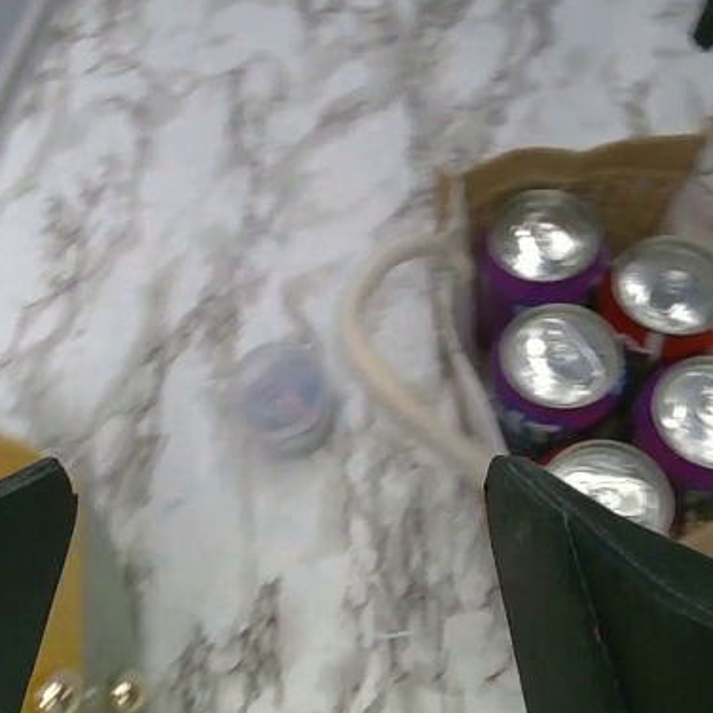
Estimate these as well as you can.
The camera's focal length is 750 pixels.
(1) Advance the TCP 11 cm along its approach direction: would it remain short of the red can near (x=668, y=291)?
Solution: yes
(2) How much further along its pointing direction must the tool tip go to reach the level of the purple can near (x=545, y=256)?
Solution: 20.7 cm
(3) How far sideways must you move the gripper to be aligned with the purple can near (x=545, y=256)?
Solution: 12.6 cm to the right
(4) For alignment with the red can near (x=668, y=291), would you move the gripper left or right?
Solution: right
